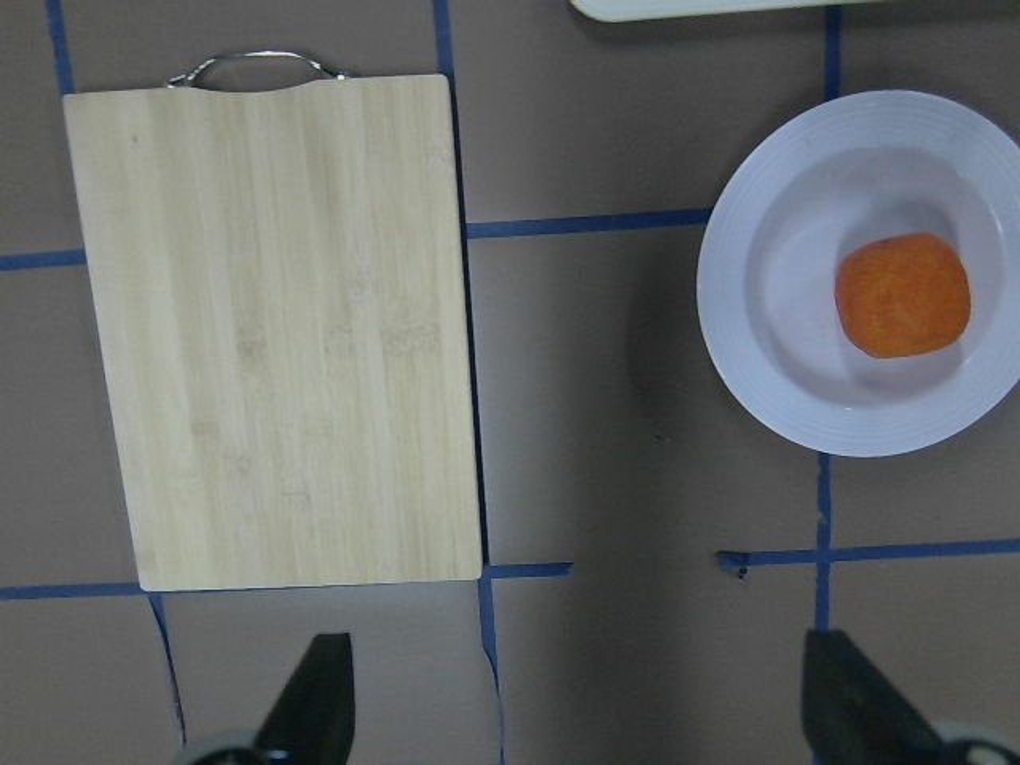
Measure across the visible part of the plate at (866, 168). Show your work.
Physical span ≈ 22.0 cm
Edges: (858, 94), (858, 455)
Span in pixels = 455 - 94 = 361 px
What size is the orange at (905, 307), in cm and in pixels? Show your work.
Physical span ≈ 7.3 cm
Edges: (890, 238), (916, 354)
Span in pixels = sqrt((916 - 890)^2 + (354 - 238)^2) = 119 px
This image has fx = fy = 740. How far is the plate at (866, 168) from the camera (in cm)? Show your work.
Depth = focal length * physical span / span in pixels = 740 * 22.0 / 361 = 45.1 cm
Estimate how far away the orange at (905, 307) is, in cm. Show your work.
Depth = focal length * physical span / span in pixels = 740 * 7.3 / 119 = 45.4 cm
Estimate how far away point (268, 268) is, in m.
0.48
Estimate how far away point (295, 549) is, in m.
0.51
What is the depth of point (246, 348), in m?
0.49
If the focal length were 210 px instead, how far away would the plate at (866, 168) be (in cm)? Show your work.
Depth = focal length * physical span / span in pixels = 210 * 22.0 / 361 = 12.8 cm
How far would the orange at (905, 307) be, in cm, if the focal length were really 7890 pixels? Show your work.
Depth = focal length * physical span / span in pixels = 7890 * 7.3 / 119 = 484.0 cm
